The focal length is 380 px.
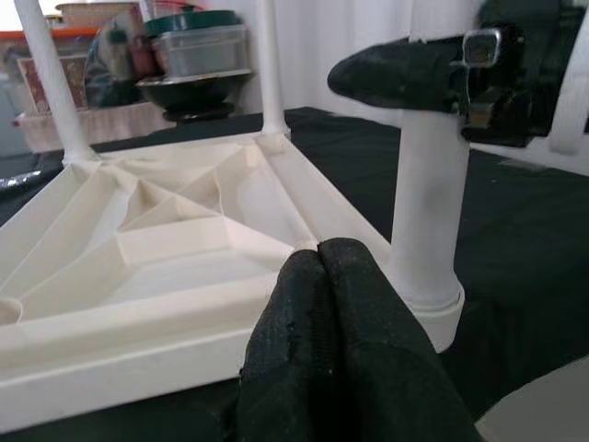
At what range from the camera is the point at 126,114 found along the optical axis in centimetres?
138.0

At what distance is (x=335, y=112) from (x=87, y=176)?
57.2cm

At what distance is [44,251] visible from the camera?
289mm

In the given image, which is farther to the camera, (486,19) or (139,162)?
(139,162)

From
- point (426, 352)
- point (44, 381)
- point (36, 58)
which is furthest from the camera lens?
point (36, 58)

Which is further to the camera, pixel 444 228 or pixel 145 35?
pixel 145 35

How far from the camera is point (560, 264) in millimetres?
314

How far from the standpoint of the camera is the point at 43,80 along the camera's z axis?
46.5 centimetres

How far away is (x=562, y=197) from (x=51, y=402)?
49.0cm

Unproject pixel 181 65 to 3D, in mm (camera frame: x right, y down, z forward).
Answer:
(-358, -478, 1161)

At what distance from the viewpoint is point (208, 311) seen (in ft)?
0.69

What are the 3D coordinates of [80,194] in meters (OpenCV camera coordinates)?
(-0.224, -0.028, 0.389)

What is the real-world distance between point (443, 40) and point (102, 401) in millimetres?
242

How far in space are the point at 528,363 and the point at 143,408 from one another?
238 millimetres

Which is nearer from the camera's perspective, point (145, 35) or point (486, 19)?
point (486, 19)

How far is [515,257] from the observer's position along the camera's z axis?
32.5 centimetres

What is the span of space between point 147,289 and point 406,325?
24.3 centimetres

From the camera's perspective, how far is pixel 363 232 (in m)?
0.28

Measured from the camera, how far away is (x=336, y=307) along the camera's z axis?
0.07 metres

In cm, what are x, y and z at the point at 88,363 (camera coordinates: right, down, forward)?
(-10.9, 7.4, 19.8)

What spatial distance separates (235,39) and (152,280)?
41.20 inches

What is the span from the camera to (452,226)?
216mm

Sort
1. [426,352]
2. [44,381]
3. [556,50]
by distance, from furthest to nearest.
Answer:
[44,381] > [556,50] > [426,352]
